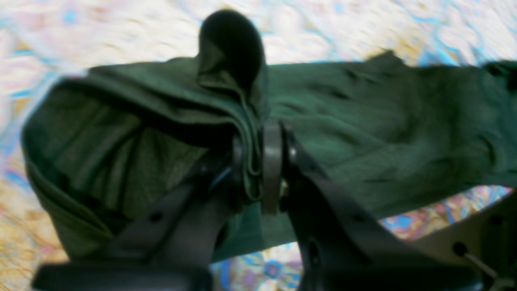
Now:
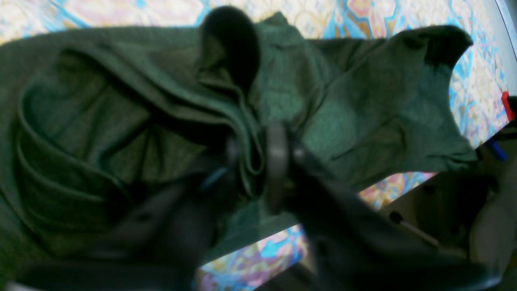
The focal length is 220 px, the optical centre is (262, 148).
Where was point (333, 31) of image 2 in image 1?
[427, 60]
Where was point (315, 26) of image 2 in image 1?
[412, 56]
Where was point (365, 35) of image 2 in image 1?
[456, 62]
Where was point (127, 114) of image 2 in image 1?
[293, 119]
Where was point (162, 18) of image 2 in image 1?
[305, 55]
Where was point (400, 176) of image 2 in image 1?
[487, 192]
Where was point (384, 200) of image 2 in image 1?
[470, 213]
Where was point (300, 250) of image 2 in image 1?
hidden
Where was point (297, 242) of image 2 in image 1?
hidden
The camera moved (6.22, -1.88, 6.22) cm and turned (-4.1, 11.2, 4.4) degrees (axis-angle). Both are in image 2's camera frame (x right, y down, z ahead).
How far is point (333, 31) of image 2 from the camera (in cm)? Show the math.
Match in image 1: (427, 60)
Lens distortion: small
Corrected for the turn = (427, 60) rotated by (4.1, -11.2, -4.4) degrees = (365, 42)
Shift in x = 365 − 333 = 32 px
Pixels from centre = 365 − 262 = 103 px
Depth = (focal length × move right − pixels from centre × move ahead) ÷ shift = (220 × 6.22 − 103 × 6.22) ÷ 32 = (1368.4 − 640.66) ÷ 32 = 727.74 ÷ 32 = 22.7 cm
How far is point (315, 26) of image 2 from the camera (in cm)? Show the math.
Match in image 1: (412, 56)
Lens distortion: small
Corrected for the turn = (412, 56) rotated by (4.1, -11.2, -4.4) degrees = (352, 38)
Shift in x = 352 − 315 = 37 px
Pixels from centre = 352 − 262 = 90 px
Depth = (focal length × move right − pixels from centre × move ahead) ÷ shift = (220 × 6.22 − 90 × 6.22) ÷ 37 = (1368.4 − 559.8) ÷ 37 = 808.6 ÷ 37 = 21.9 cm
